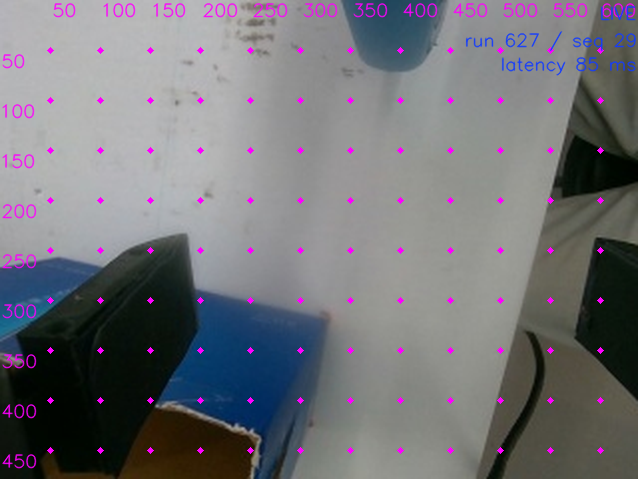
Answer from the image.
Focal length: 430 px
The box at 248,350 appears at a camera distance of 27.5 centimeters.
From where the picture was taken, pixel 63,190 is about 37.7 centimeters away.
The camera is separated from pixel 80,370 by 6.3 centimeters.
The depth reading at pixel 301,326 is 32.5 centimeters.
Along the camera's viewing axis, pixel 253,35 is 33.0 centimeters out.
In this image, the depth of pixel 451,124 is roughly 31.1 centimeters.
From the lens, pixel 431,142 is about 31.5 centimeters away.
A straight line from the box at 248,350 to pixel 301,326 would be 6.0 centimeters long.
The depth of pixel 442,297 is 32.9 centimeters.
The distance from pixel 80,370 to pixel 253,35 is 31.8 centimeters.
